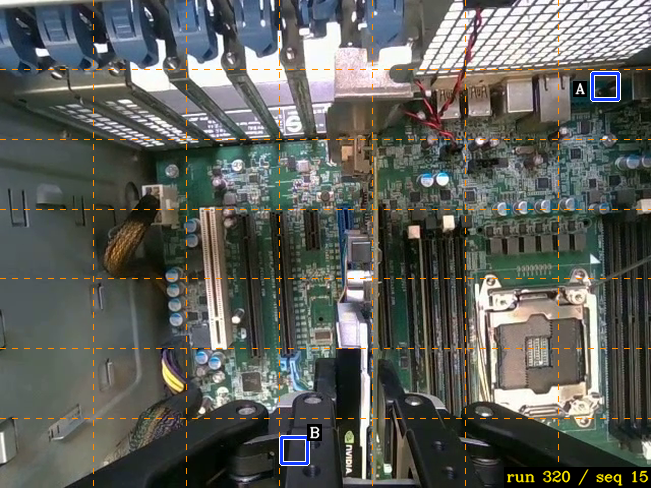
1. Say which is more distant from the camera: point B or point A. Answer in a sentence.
Of point B and point A, the more remote from the camera is point A.
